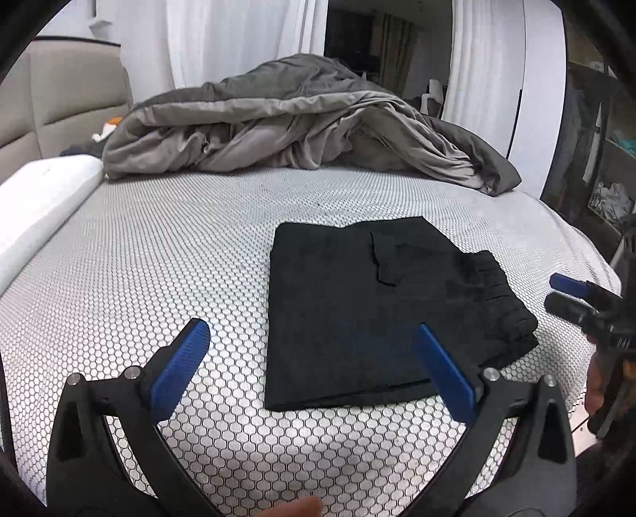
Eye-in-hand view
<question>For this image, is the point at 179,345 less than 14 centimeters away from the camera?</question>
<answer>Yes</answer>
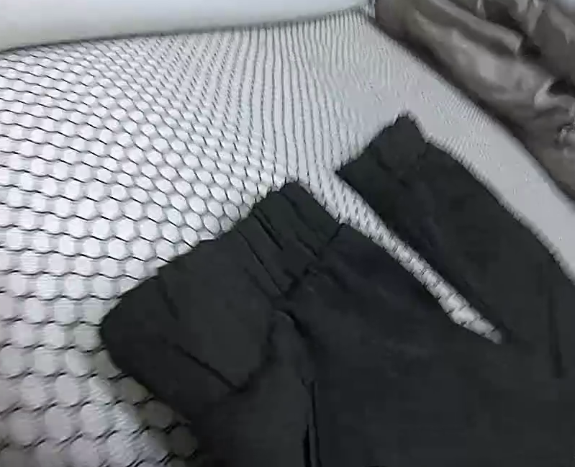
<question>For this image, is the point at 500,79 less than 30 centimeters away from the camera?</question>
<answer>No</answer>
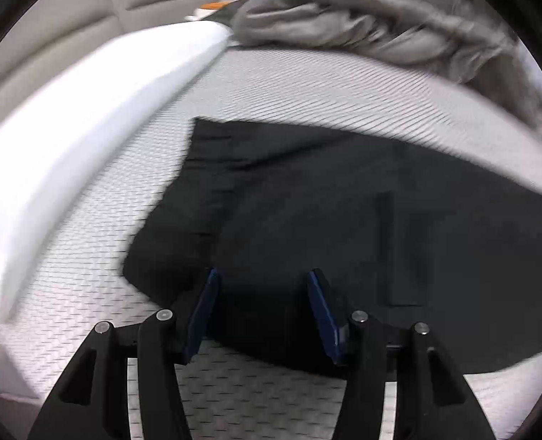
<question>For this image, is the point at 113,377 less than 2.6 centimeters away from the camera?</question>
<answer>No</answer>
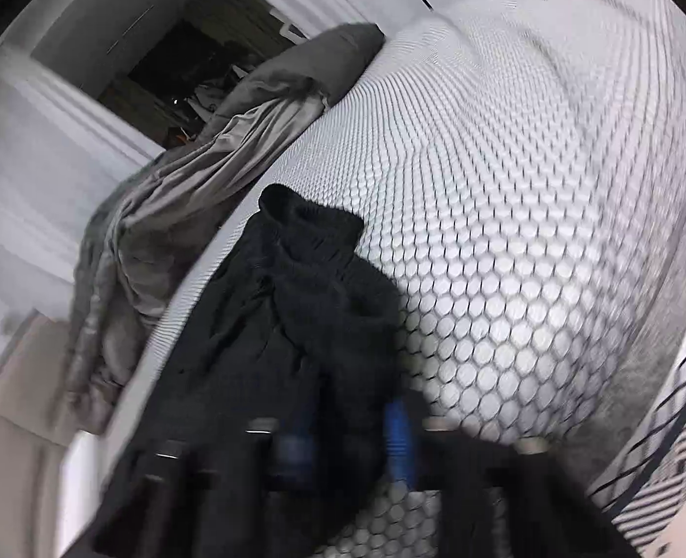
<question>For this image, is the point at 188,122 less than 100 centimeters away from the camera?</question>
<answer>No</answer>
